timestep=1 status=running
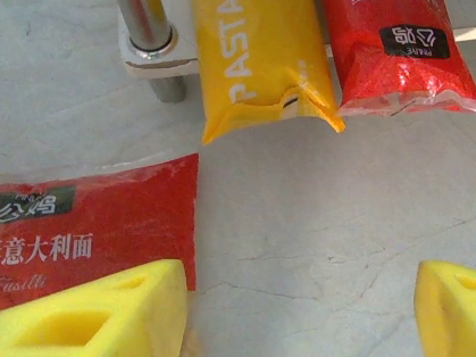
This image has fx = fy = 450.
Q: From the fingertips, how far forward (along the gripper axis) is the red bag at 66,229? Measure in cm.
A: 12.2 cm.
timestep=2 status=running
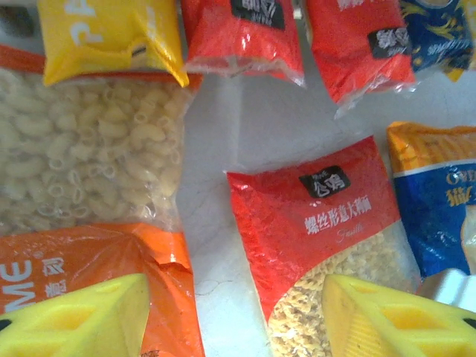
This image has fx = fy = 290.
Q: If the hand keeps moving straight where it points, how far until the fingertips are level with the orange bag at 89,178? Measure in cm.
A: 9.5 cm.
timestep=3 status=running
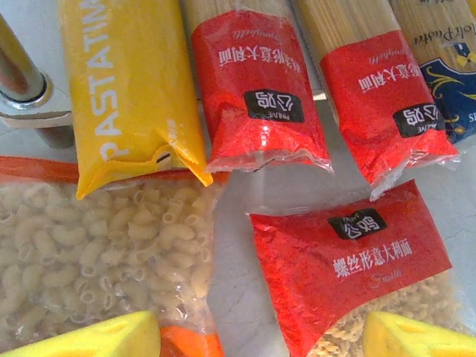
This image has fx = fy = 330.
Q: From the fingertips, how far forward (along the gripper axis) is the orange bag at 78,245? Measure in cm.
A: 10.4 cm.
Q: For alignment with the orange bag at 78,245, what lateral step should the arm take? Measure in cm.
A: Left 11.2 cm.
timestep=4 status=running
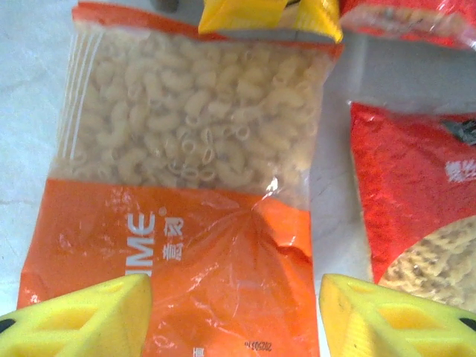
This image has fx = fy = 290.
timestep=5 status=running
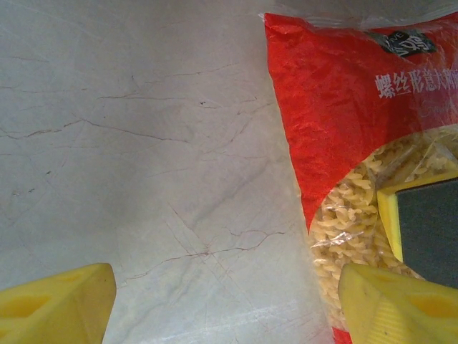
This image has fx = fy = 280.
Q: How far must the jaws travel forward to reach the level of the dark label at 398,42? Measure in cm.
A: 12.2 cm.
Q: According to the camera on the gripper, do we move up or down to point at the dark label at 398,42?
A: Up.
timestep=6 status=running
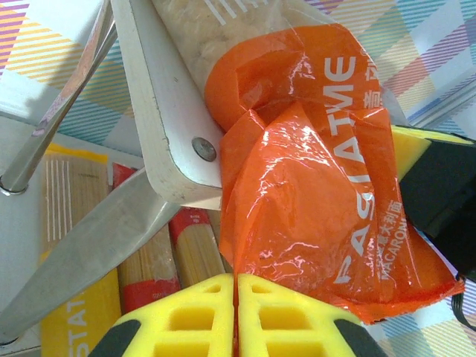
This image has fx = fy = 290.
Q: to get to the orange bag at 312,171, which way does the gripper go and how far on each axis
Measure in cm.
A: Right 3.2 cm, up 2.3 cm and forward 4.1 cm.
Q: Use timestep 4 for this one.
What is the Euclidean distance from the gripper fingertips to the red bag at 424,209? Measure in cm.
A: 15.1 cm.
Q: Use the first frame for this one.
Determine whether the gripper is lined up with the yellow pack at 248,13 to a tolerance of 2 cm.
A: No.
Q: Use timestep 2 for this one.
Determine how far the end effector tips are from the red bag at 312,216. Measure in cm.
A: 15.3 cm.
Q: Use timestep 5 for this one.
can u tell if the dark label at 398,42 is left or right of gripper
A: Right.
